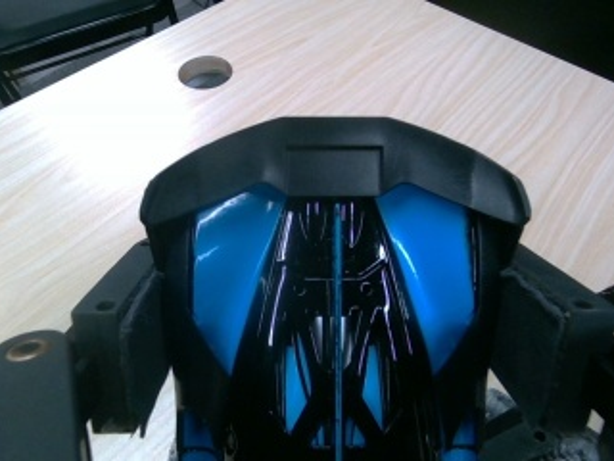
nearer the camera? the surface at <382, 185> or the surface at <4, 89>

surface at <382, 185>

Is the surface at <501, 175> more remote from the camera than the surface at <561, 66>?

No.

Depth estimate for the surface at <150, 331>, please. (Unit: centimeters)

7.1

How far into the scene is the surface at <428, 164>, counting from the camera? (Unit: centimeters)

7.4

Tell me how far into the scene the surface at <426, 266> sits, measured from the camera. (Unit: centimeters)

7.3

How far are the surface at <150, 331> and the surface at <382, 185> from each other? (Unit: centimeters)

4.8

